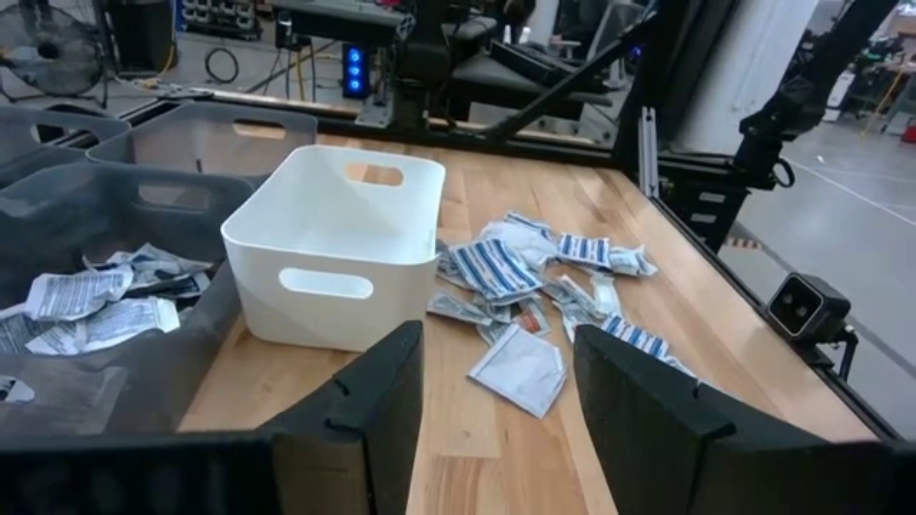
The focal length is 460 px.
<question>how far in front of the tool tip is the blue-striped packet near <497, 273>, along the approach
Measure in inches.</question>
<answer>11.4 inches</answer>
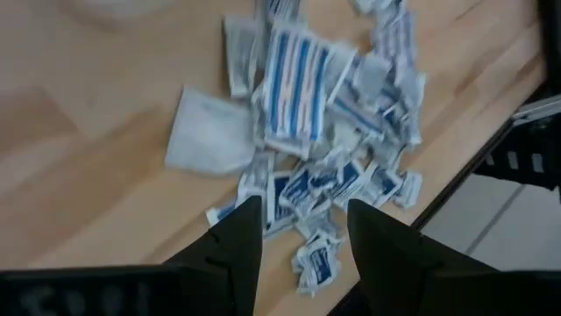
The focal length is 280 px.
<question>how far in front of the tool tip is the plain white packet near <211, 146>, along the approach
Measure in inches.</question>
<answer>4.3 inches</answer>
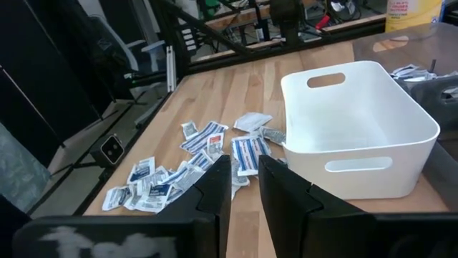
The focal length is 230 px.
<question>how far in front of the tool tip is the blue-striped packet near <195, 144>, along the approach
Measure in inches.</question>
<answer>11.7 inches</answer>
